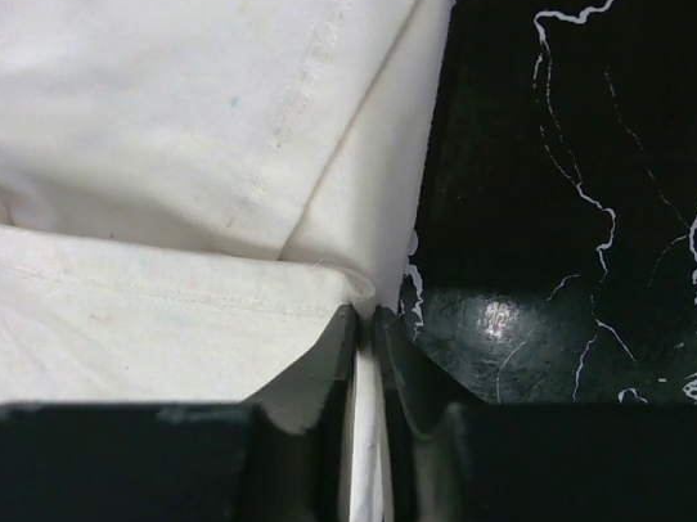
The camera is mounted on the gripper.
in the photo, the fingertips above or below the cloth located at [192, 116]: Below
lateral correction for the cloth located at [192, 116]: Left
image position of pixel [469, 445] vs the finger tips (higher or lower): Lower
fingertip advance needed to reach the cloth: 4 cm
